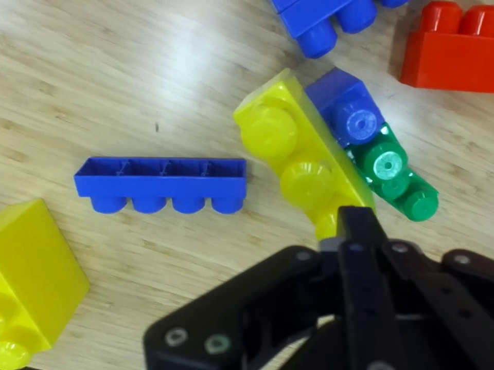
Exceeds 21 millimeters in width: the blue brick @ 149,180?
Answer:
Yes
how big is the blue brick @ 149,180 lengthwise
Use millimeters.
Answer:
130
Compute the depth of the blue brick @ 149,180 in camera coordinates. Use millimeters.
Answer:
300
